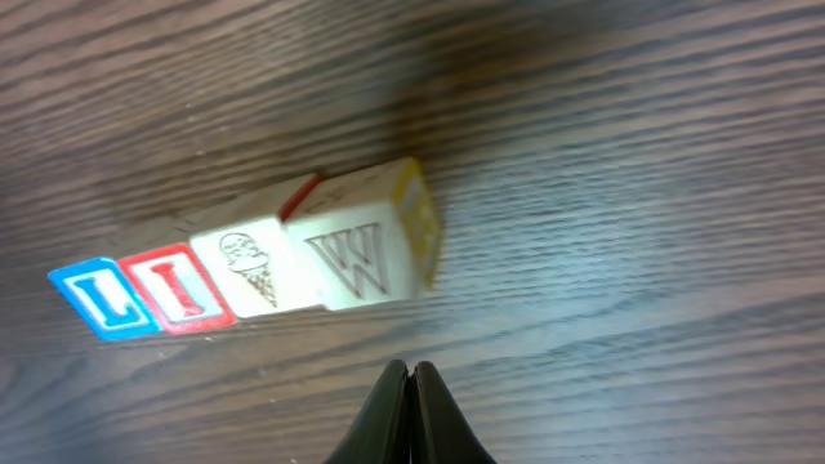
how far away is the red-faced block located at column 164, row 271 from the camera in this shot
Use inches. Round it. Tell me briefly. Maybe 5 inches.
What two moves in the plane normal to the approach direction would put the TCP in line with the blue-faced block located at column 93, row 284 in inches? Round it. Reply in plain English. 4 inches left and 0 inches up in the gripper's own frame.
Looking at the gripper, is the red-faced block located at column 164, row 271 off to its left or its right? Tell me briefly. Left, that's it.
